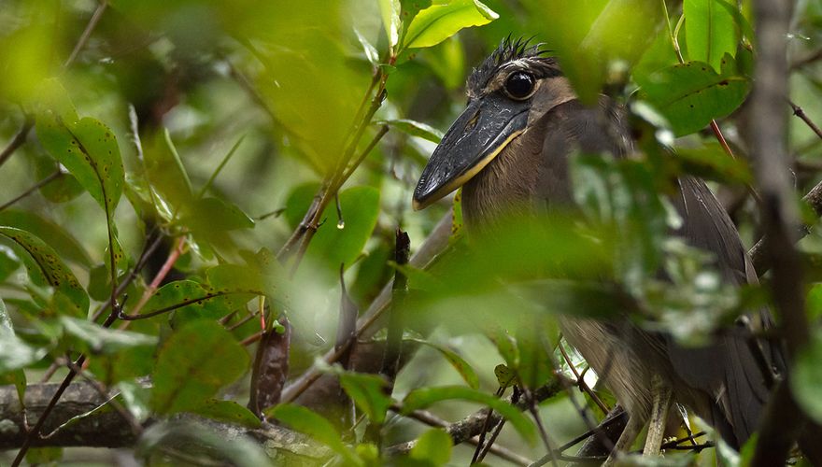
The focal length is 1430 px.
> I want to know how far point <586, 170> is from the boat-billed heron near <537, 175>. In cm, please.
31.4 centimeters.
> Distance of the boat-billed heron near <537, 175> from the lens, in cm?
78.8 centimeters.
> camera to point <586, 170> longer than camera to point <730, 348>?
No.
